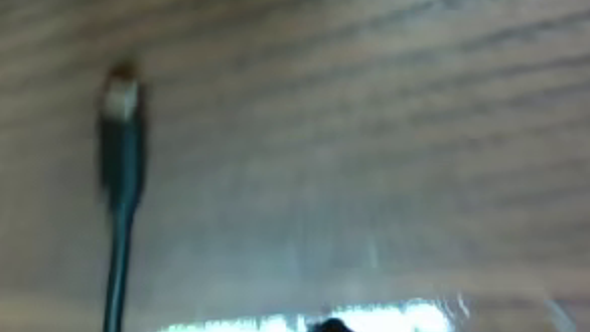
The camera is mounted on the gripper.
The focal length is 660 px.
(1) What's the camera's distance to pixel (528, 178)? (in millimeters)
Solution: 159mm.
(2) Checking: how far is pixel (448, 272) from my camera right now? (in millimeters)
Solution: 168mm.
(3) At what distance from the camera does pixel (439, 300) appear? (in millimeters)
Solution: 171mm.
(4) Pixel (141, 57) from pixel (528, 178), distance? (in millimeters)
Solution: 90mm.
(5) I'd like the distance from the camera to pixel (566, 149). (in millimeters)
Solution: 157mm.
